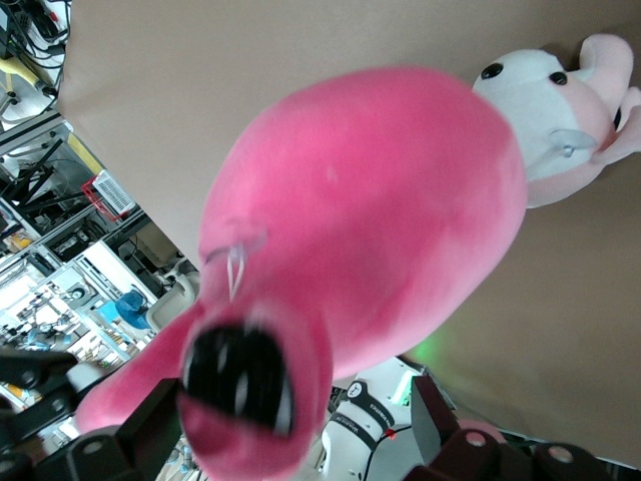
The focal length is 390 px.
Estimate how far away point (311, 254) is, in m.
0.152
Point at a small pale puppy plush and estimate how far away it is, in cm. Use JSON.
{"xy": [562, 120], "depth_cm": 24.8}
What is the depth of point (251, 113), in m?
0.649
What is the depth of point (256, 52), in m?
0.556
